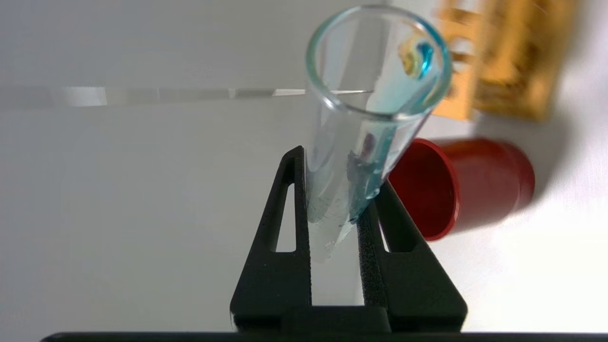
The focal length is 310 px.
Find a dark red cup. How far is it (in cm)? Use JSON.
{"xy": [461, 179], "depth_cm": 21.3}
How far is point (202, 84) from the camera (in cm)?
35.0
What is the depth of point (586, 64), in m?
0.206
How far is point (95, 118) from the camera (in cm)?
32.3
